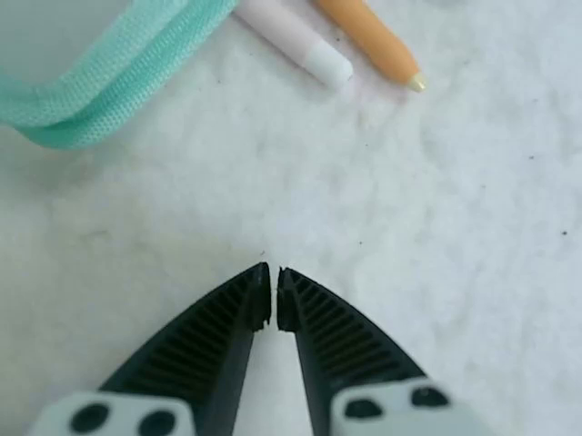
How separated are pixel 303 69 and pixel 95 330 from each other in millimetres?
118

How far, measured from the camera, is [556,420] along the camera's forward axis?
143mm

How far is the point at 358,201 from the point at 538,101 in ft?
0.264

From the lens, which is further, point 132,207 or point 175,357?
point 132,207

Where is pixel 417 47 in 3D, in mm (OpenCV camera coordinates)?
(45, -65, 158)

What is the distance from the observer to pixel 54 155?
0.144 meters

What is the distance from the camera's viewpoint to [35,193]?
0.142 metres

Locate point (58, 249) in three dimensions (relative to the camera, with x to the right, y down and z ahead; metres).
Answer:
(-0.083, 0.011, 0.140)

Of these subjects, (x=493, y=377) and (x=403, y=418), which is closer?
(x=403, y=418)

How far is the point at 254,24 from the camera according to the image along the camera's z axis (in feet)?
0.500

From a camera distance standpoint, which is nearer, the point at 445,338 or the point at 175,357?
the point at 175,357

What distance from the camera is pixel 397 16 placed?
0.520ft

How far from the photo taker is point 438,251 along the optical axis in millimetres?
148

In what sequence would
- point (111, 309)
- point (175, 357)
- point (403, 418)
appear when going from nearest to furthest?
point (403, 418) < point (175, 357) < point (111, 309)

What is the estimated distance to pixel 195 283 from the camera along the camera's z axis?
0.142 m

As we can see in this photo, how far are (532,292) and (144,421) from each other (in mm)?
136

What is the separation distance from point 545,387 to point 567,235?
5.5cm

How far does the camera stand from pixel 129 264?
141 mm

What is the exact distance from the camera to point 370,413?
74 millimetres

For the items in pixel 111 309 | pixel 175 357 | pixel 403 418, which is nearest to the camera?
pixel 403 418

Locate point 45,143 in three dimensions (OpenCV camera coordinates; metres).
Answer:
(-0.063, -0.018, 0.101)

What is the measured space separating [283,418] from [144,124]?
11.3 centimetres
